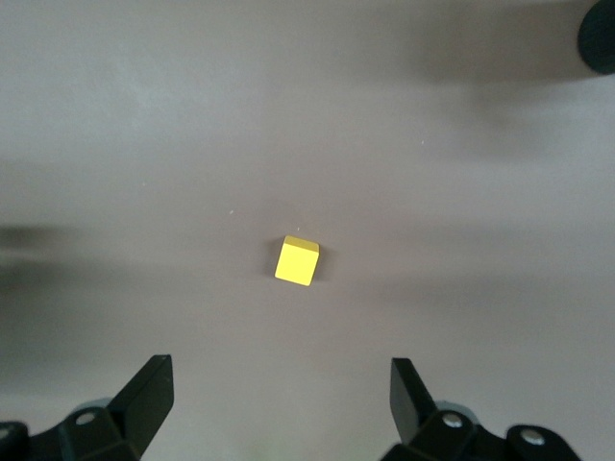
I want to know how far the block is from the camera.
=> Roughly 50.3 cm from the viewpoint.
